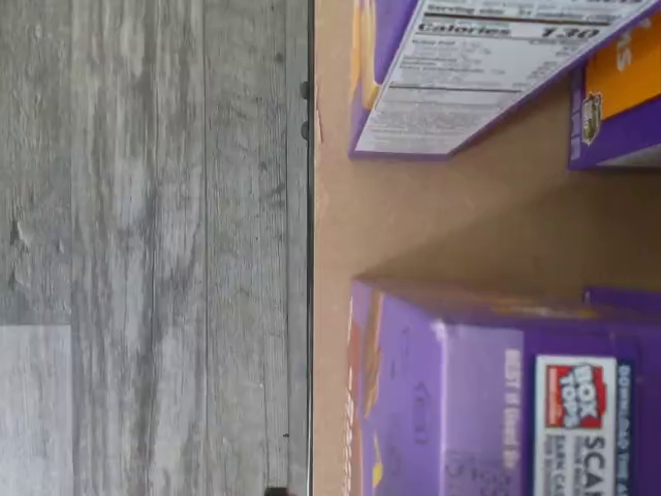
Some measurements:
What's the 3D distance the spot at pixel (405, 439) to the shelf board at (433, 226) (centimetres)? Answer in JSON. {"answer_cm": 18.5}
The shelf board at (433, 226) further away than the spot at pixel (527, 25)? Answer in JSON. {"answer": true}
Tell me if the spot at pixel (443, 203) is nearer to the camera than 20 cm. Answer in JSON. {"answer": false}
